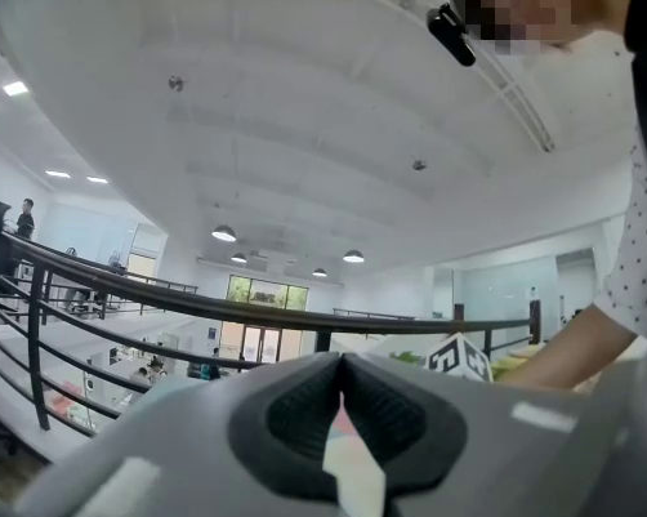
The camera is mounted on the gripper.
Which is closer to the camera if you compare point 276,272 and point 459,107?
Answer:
point 459,107
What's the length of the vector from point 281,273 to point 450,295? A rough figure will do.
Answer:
5.4 meters
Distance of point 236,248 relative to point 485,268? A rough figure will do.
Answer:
7.9 meters
